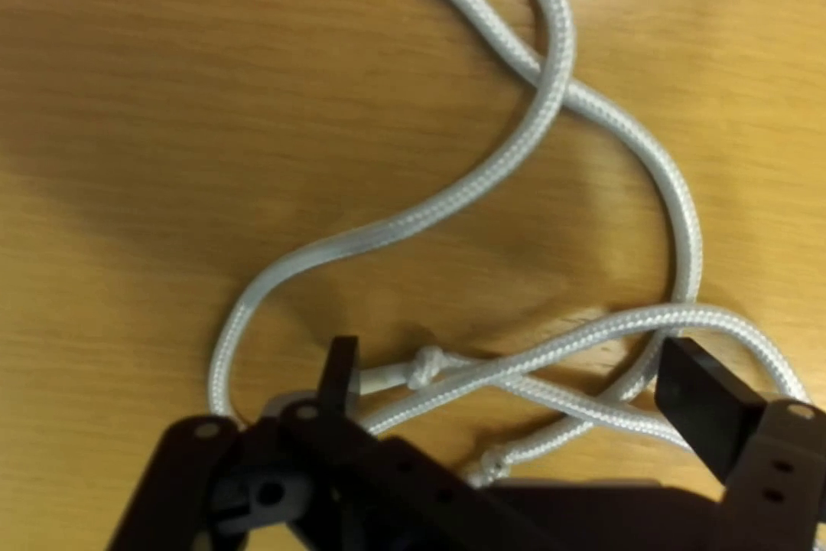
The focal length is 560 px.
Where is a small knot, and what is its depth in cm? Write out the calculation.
Pixel: (430, 360)
Edge pixels: (408, 385), (440, 349)
Span in the image = sqrt((440 - 408)^2 + (385 - 349)^2) = 48 px
Real span: about 1.5 cm
Depth = focal length * real span / span in the image = 560 * 1.5 / 48 = 17.5 cm
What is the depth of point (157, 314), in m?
0.171
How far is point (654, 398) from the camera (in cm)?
17.5
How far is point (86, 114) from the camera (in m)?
0.149
